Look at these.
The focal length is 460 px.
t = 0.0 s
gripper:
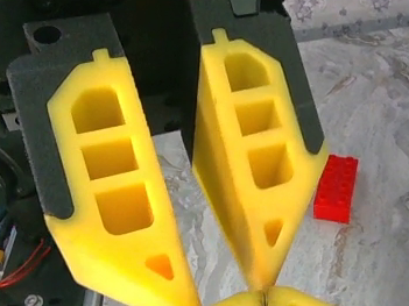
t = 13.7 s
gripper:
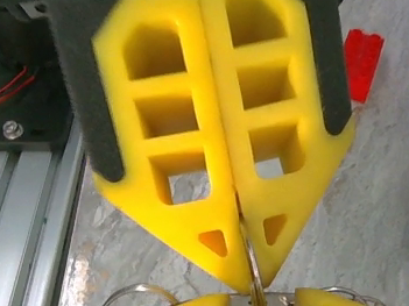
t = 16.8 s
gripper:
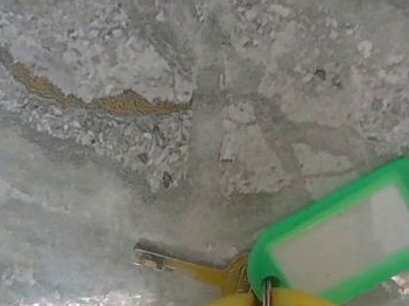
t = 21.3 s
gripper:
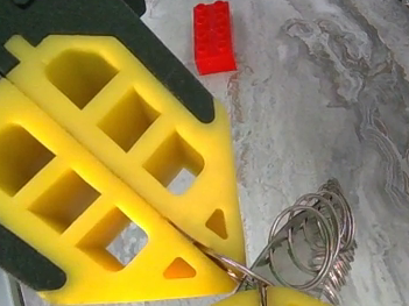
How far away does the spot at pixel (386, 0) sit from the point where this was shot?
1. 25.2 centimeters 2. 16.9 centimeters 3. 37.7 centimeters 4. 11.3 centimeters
3
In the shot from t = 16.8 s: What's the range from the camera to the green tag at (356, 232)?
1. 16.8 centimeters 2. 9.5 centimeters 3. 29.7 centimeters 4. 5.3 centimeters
2
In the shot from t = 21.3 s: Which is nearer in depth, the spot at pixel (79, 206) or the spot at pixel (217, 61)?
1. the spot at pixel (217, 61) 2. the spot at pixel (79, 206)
2
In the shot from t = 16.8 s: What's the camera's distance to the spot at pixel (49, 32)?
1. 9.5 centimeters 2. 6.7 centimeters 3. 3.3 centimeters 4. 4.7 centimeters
1
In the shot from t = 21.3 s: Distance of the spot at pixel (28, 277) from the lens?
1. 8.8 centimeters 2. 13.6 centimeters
1
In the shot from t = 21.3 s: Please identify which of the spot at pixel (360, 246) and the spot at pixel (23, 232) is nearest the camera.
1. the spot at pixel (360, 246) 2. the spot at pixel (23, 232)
2
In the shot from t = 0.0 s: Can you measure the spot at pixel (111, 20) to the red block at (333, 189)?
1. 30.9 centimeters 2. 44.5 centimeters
1
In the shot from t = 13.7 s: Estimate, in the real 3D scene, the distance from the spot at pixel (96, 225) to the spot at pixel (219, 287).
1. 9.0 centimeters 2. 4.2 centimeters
1
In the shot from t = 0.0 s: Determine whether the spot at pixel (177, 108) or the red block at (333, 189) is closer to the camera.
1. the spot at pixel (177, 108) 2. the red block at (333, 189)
1
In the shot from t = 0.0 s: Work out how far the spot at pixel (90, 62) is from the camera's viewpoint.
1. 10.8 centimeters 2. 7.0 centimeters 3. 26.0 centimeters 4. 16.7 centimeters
1
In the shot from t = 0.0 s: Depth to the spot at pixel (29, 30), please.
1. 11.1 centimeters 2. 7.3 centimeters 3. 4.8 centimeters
1
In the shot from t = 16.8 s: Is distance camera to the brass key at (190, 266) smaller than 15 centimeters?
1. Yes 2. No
1
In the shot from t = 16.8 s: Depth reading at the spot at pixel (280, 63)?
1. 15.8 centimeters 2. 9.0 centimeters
2
